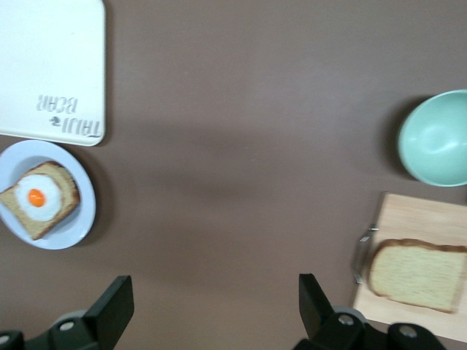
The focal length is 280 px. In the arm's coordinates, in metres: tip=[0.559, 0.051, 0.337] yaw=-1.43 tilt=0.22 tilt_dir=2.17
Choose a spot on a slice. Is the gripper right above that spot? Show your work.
Slice: at (416, 273)
Where the gripper would land: (265, 169)
Gap right in the image ~ 0.253 m
Gap up in the image ~ -0.165 m
Image right, in the arm's axes = (cos(yaw), sin(yaw)) = (cos(-1.43), sin(-1.43)) = (0.140, -0.990)
Image up, in the arm's axes = (-sin(yaw), cos(yaw)) = (0.990, 0.140)
Move = gap right * image right + gap up * image up = 0.253 * (0.140, -0.990) + (-0.165) * (0.990, 0.140) = (-0.128, -0.274) m
Goal = tip + move = (0.559, 0.051) + (-0.128, -0.274) = (0.431, -0.223) m
Length of the move = sqrt((-0.128)**2 + (-0.274)**2) = 0.302 m
Lined up (within 0.02 m)? 0.302 >= 0.02, so no
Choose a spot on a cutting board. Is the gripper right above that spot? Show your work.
Cutting board: at (432, 222)
Where the gripper would land: (265, 169)
Gap right in the image ~ 0.274 m
Gap up in the image ~ -0.080 m
Image right, in the arm's axes = (cos(yaw), sin(yaw)) = (cos(-1.43), sin(-1.43)) = (0.140, -0.990)
Image up, in the arm's axes = (-sin(yaw), cos(yaw)) = (0.990, 0.140)
Move = gap right * image right + gap up * image up = 0.274 * (0.140, -0.990) + (-0.080) * (0.990, 0.140) = (-0.041, -0.282) m
Goal = tip + move = (0.559, 0.051) + (-0.041, -0.282) = (0.518, -0.231) m
Length of the move = sqrt((-0.041)**2 + (-0.282)**2) = 0.285 m
Lined up (within 0.02 m)? 0.285 >= 0.02, so no
